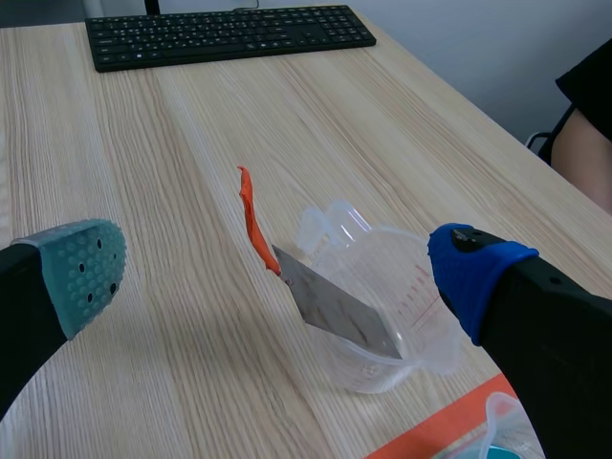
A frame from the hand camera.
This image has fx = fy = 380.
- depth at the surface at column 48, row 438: 23 centimetres
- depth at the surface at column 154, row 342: 27 centimetres
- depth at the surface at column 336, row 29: 61 centimetres
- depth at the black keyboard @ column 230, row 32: 55 centimetres
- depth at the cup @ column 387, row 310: 28 centimetres
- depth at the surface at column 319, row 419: 25 centimetres
